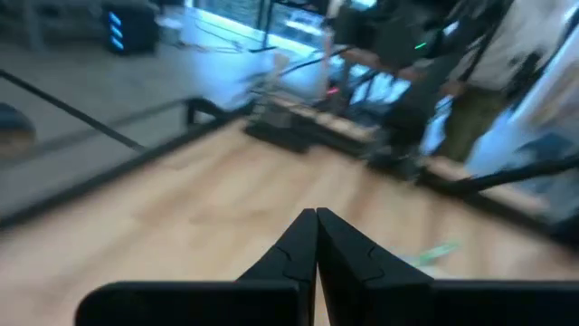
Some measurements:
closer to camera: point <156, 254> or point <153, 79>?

point <156, 254>

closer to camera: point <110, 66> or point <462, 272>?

point <462, 272>

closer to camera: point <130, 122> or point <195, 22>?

point <130, 122>

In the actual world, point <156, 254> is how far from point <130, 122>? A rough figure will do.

about 7 feet

